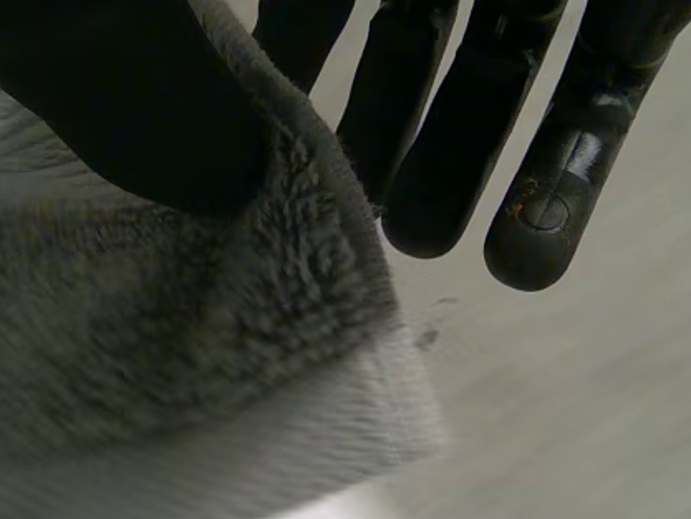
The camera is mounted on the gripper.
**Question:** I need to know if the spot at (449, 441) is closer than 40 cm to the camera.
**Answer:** no

